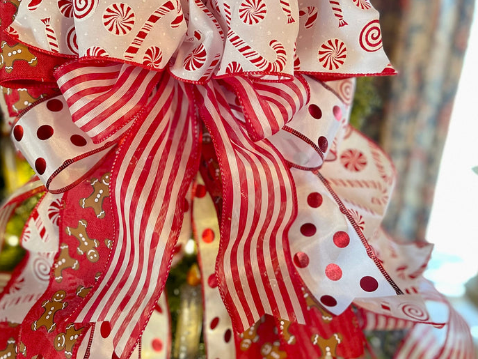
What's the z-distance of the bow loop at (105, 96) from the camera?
58.2 centimetres
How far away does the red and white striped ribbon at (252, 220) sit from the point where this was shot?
60.9 centimetres
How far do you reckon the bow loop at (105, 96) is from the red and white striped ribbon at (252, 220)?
16.6 centimetres
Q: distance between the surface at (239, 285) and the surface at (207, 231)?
8.7 centimetres
